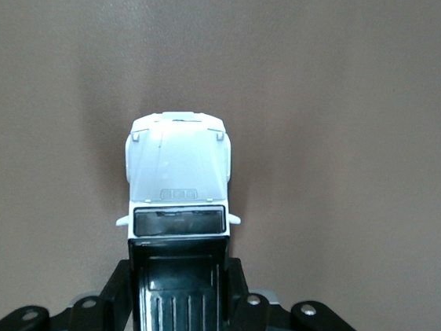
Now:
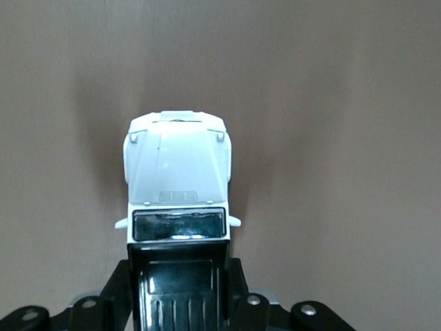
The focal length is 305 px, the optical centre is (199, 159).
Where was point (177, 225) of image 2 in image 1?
moved
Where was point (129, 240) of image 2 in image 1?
moved
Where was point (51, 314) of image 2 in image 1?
on the gripper
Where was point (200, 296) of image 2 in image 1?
moved
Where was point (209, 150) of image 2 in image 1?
moved
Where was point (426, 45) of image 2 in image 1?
[396, 278]
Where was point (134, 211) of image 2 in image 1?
moved
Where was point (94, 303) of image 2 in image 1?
on the gripper
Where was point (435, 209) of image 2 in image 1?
out of view
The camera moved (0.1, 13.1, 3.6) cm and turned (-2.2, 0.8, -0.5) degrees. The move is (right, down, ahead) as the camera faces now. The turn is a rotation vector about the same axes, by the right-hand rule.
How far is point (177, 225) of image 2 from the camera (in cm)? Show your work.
Match in image 1: it moved, so can't triangulate
Depth ≈ 12.5 cm
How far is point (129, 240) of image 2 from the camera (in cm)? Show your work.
Match in image 1: it moved, so can't triangulate
Depth ≈ 12.2 cm
